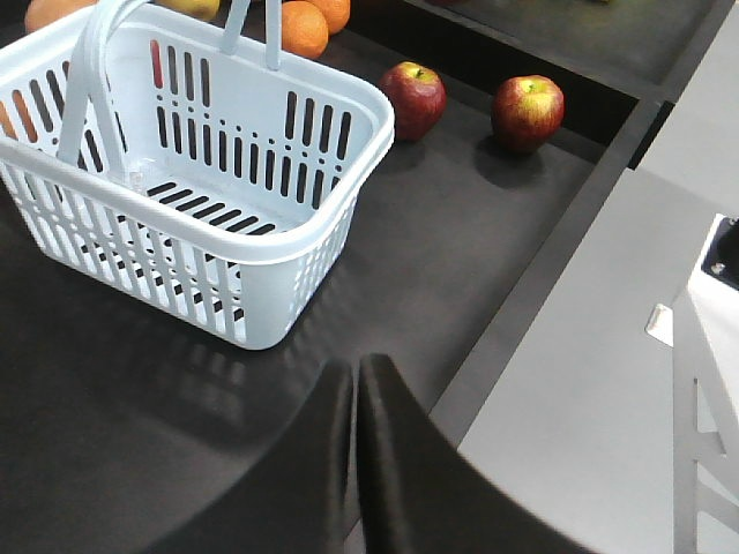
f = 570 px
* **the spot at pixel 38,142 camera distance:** 0.45m
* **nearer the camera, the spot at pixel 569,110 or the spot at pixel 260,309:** the spot at pixel 260,309
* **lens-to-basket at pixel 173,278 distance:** 0.40m
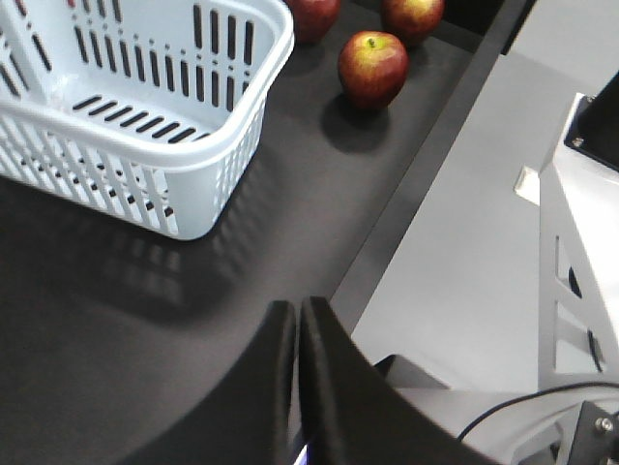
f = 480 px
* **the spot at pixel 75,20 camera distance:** 0.47m
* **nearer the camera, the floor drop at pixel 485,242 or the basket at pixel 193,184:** the basket
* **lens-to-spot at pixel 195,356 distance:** 0.38m
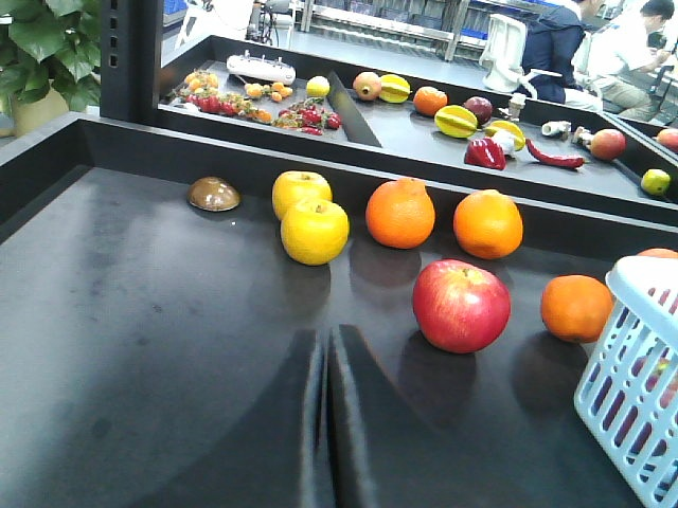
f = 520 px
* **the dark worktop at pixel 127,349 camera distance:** 0.46m
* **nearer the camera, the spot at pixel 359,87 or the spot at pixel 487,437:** the spot at pixel 487,437
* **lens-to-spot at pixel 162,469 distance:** 0.37m
